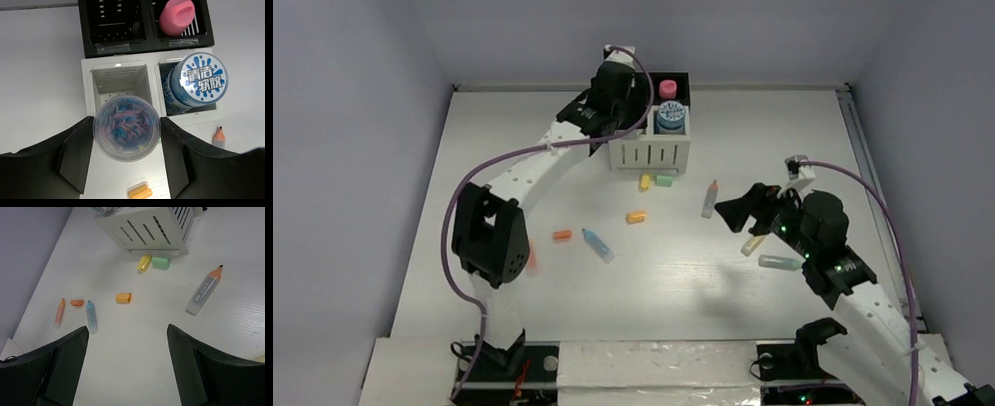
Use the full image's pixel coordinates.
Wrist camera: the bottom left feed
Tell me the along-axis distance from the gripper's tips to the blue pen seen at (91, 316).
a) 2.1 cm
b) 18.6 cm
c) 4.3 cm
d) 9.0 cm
b
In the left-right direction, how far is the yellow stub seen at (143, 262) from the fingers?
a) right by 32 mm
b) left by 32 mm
a
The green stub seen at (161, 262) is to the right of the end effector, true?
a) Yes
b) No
a
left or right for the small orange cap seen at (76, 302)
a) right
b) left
b
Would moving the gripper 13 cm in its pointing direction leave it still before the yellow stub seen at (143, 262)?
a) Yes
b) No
a
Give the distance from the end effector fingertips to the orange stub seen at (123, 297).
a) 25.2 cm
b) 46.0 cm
a
